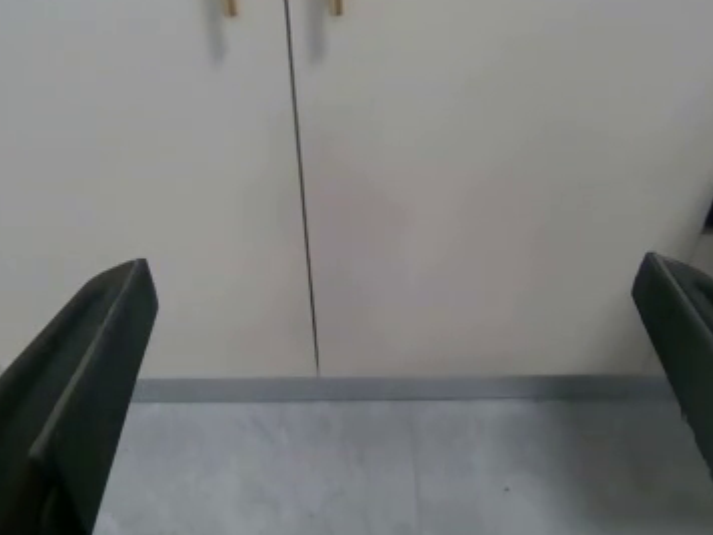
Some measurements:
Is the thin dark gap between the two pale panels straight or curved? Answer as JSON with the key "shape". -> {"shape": "straight"}
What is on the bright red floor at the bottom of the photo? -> The floor at the bottom is grey, not red, and it is bare apart from a tiny dark speck.
The cabinet doors seen at (x=287, y=163) — depth? -> ~631 millimetres
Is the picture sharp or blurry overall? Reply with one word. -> Blurry
